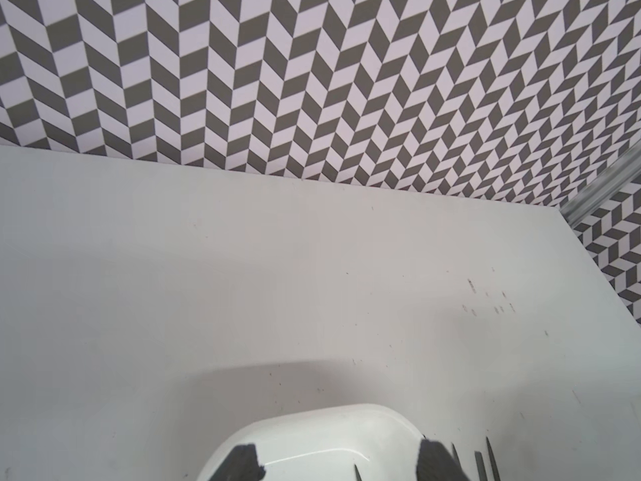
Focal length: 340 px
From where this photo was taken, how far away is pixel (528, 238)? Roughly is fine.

57cm

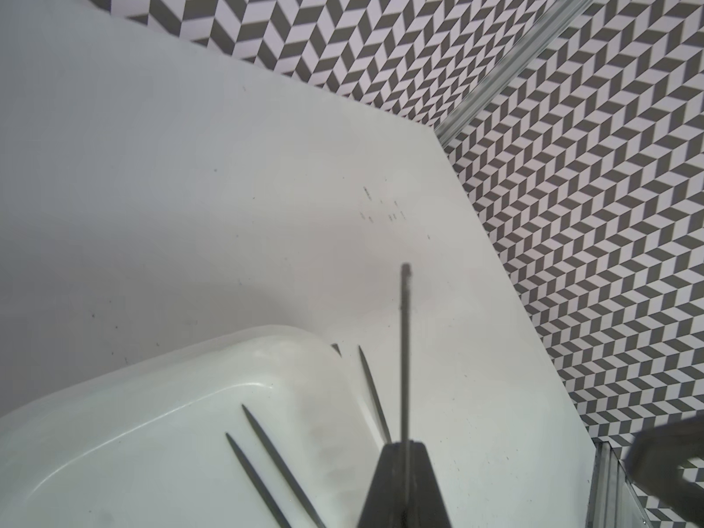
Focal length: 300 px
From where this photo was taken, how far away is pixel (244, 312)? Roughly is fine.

25cm

